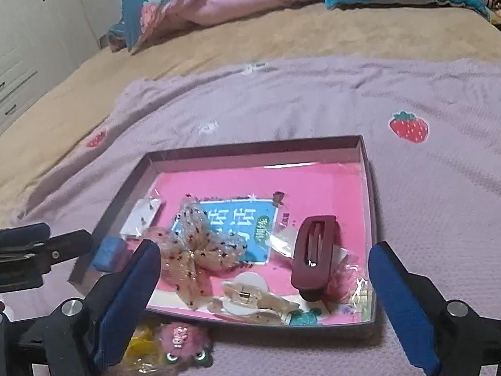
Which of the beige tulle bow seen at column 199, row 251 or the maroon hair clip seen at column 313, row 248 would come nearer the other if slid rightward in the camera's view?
the beige tulle bow
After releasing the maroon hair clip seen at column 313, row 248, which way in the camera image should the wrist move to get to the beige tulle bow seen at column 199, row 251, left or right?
left
